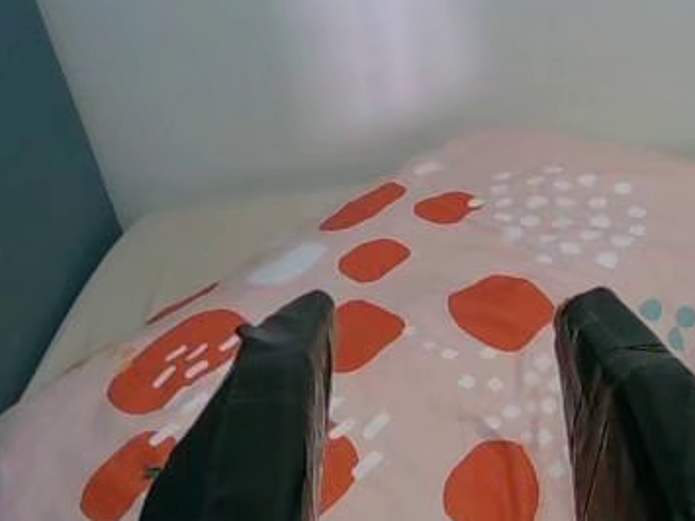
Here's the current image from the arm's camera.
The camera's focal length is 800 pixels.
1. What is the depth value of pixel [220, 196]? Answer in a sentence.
From where the picture was taken, pixel [220, 196] is about 94.5 cm away.
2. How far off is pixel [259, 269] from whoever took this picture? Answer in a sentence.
The distance between the lens and pixel [259, 269] is 55.9 cm.
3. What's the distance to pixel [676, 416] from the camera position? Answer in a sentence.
From the viewpoint of this photo, pixel [676, 416] is 7.5 cm away.
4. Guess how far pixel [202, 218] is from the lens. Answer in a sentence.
The distance between the camera and pixel [202, 218] comes out to 92.6 cm.
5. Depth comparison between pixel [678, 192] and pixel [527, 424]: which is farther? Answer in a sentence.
In this photo, of pixel [678, 192] and pixel [527, 424], the more distant one is pixel [678, 192].
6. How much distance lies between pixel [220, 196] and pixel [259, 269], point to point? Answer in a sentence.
Between pixel [220, 196] and pixel [259, 269], the distance is 40.5 cm.
